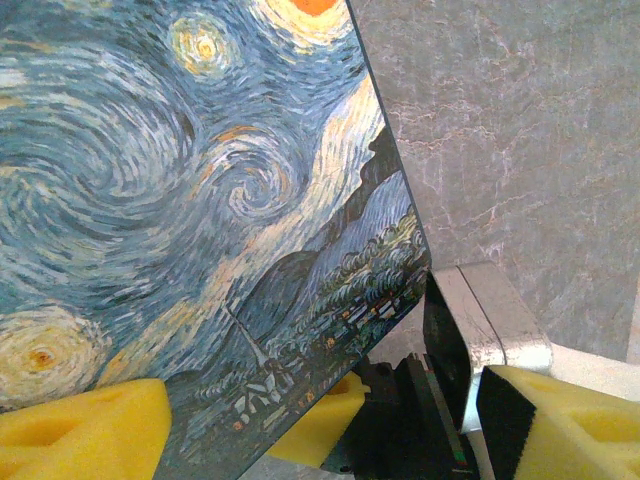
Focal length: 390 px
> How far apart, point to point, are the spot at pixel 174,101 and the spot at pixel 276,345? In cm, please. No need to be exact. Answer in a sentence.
From the spot at pixel 174,101 to the spot at pixel 276,345 it is 7 cm.
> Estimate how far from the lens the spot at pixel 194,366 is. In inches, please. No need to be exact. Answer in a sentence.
From the viewpoint of this photo, the spot at pixel 194,366 is 4 in away.
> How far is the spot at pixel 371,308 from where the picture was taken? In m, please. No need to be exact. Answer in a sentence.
The spot at pixel 371,308 is at a depth of 0.13 m.
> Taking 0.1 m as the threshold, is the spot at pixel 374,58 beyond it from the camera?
Yes
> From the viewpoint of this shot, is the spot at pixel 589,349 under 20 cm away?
No
